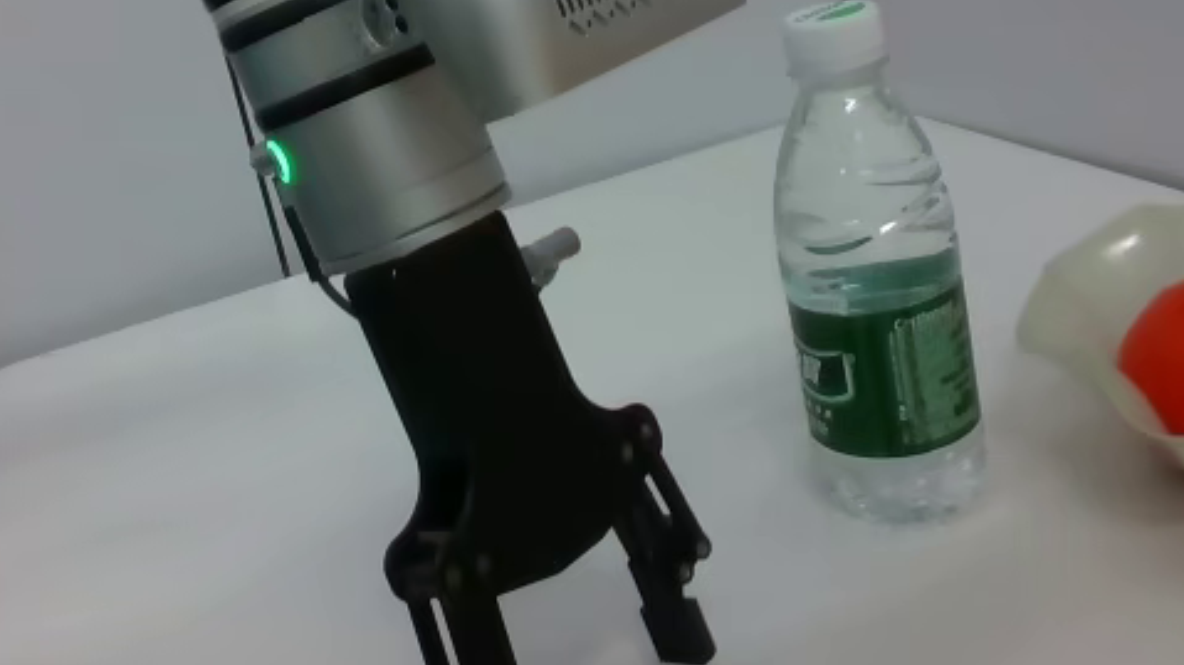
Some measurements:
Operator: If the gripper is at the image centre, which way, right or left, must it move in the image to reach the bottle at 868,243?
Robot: Right.
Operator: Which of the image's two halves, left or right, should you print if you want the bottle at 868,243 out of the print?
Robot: Left.
